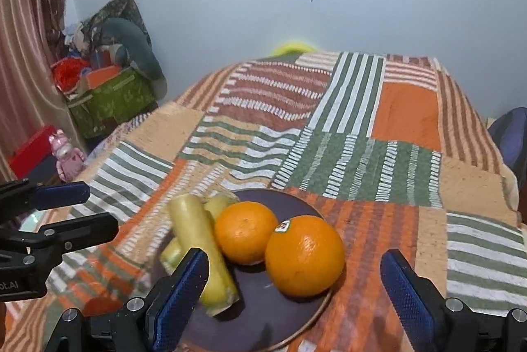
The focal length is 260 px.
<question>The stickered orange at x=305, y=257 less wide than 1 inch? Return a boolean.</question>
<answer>false</answer>
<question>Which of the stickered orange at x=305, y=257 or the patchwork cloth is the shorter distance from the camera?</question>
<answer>the stickered orange</answer>
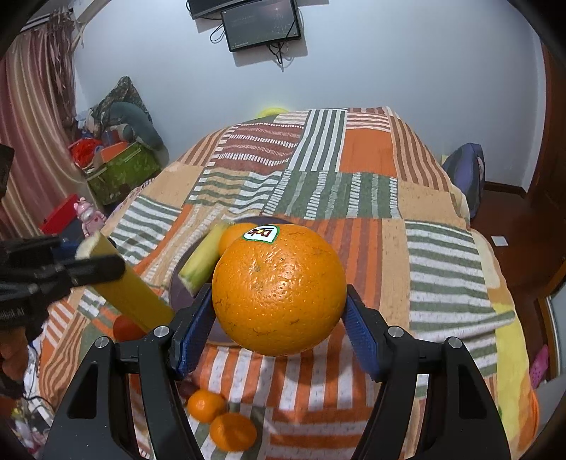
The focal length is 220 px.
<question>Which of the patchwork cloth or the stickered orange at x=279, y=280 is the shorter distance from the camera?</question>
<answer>the stickered orange</answer>
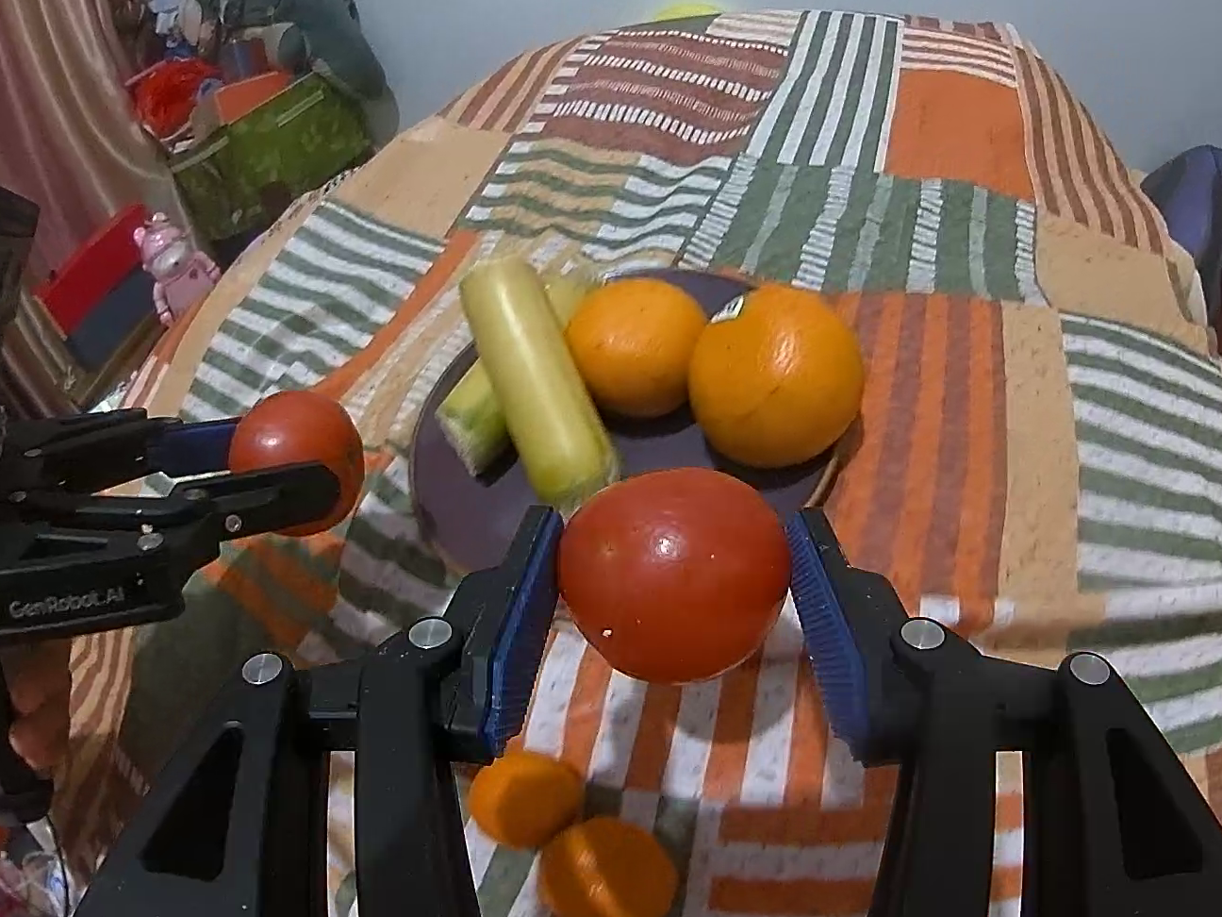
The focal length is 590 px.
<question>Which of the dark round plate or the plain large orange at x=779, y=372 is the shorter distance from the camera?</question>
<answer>the plain large orange</answer>
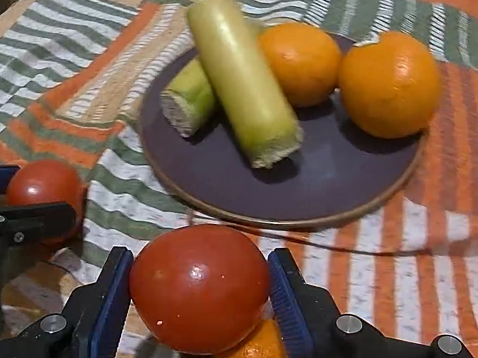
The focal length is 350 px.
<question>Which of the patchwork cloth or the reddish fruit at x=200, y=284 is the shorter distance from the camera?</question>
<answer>the reddish fruit</answer>
